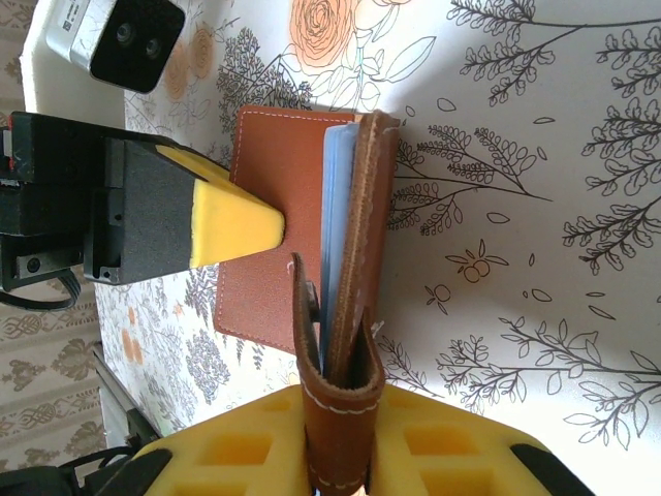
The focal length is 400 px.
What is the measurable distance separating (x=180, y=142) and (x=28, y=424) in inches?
23.07

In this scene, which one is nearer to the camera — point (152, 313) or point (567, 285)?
point (567, 285)

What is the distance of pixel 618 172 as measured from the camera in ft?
0.295

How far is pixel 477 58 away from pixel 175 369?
13.06 inches

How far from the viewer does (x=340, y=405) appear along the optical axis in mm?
61

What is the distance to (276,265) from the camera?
0.174 m

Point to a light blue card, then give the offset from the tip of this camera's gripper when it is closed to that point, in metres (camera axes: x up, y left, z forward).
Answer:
[337,222], offset (0.041, 0.000, -0.012)

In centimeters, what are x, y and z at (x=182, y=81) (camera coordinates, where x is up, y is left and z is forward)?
(10.6, 9.6, 25.4)

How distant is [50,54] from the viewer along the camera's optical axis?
6.42 inches

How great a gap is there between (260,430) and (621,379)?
0.280ft

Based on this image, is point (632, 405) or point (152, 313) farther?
point (152, 313)

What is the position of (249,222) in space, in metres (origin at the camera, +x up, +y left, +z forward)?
(0.010, 0.034, 0.162)

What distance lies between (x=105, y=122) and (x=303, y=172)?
4.17 inches

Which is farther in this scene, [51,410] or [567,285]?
[51,410]

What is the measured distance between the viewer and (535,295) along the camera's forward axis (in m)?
0.108

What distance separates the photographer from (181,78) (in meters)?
0.255

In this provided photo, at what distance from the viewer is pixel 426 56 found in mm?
122

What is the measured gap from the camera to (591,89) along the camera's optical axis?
92mm
